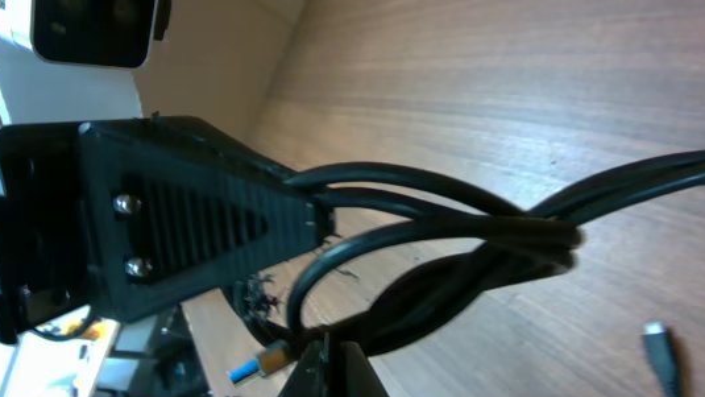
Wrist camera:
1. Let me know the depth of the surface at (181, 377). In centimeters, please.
About 219.5 centimetres.
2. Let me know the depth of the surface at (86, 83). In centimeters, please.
About 14.8 centimetres.
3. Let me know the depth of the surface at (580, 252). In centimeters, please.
About 31.8 centimetres.
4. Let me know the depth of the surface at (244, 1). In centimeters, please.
About 84.7 centimetres.
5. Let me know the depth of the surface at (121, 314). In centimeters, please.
About 13.6 centimetres.
